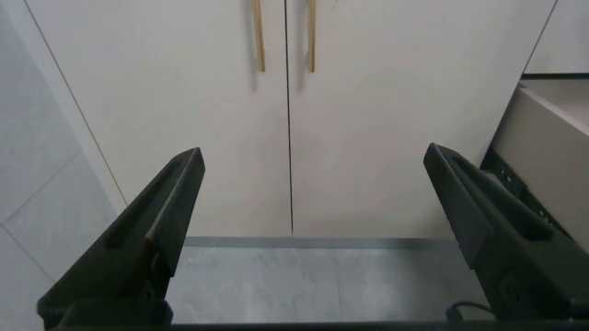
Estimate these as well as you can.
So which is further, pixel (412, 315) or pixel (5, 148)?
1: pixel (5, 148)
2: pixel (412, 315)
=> 2: pixel (412, 315)
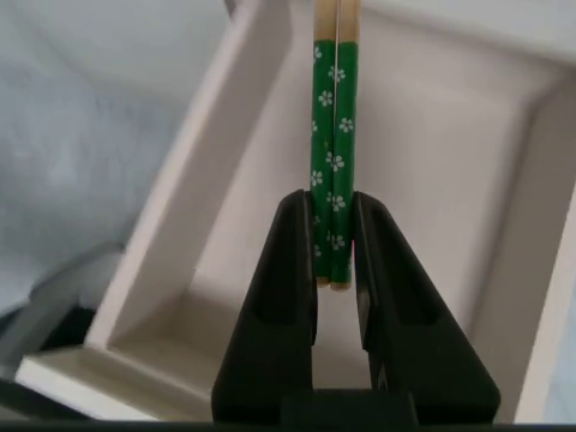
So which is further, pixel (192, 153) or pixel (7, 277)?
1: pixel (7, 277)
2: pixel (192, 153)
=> 1: pixel (7, 277)
